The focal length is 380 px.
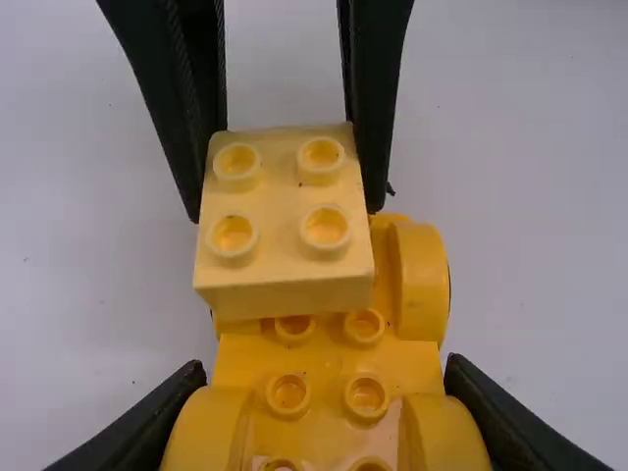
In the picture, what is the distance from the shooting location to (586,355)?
11.0cm

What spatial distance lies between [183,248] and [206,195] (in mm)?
63

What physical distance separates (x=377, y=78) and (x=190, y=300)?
88mm

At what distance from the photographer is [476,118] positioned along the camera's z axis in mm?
177

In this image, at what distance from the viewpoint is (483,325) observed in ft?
0.381

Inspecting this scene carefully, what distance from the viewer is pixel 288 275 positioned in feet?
0.229

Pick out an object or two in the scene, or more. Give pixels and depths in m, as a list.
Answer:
- pale yellow block (283, 206): 0.077 m

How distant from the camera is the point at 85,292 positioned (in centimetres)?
12.5

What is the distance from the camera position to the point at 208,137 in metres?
0.088

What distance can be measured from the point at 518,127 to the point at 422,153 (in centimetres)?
5.0

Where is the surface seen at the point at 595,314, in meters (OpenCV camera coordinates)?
(0.084, 0.023, 0.117)

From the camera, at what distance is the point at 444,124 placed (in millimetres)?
175

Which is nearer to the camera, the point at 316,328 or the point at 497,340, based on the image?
the point at 316,328

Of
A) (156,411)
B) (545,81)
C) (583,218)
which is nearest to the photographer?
(156,411)

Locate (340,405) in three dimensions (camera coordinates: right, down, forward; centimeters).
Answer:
(0.4, 3.5, 8.0)

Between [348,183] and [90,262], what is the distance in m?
0.104

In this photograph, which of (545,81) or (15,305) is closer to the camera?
(15,305)

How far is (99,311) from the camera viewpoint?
0.121 meters
